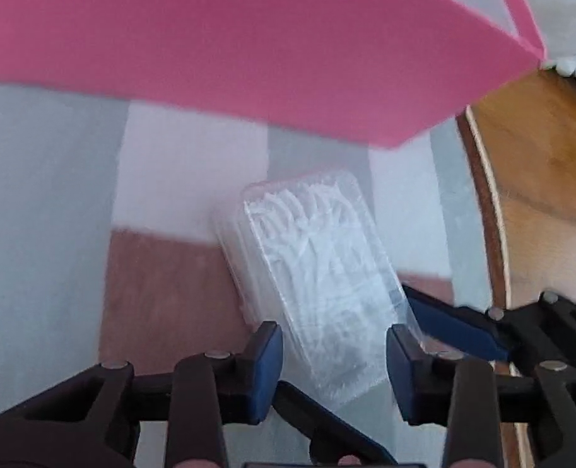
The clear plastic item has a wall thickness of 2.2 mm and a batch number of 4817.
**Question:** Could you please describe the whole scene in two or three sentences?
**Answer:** A clear, rectangular plastic item rests on a patterned mat or rug in pale grey, white and muted reddish-brown. A bright pink box-like object fills the top of the view, and black gripper parts reach in from the bottom. Some brown wooden surface shows along the right side.

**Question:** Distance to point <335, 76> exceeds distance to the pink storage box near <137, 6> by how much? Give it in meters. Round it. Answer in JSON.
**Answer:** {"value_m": 0.05}

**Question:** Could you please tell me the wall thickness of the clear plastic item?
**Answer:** The wall thickness of the clear plastic item is 2.2 mm.

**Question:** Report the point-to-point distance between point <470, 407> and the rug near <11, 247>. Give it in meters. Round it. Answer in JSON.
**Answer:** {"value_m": 0.15}

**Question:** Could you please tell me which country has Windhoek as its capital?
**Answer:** Namibia

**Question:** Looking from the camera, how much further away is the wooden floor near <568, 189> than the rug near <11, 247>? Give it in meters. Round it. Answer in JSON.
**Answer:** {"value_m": 0.26}

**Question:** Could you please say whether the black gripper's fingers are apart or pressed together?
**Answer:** They are apart.

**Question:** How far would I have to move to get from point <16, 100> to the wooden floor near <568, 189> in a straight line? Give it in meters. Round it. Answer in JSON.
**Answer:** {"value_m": 0.46}

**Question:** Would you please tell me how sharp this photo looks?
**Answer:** The photo looks rather soft and slightly blurry.

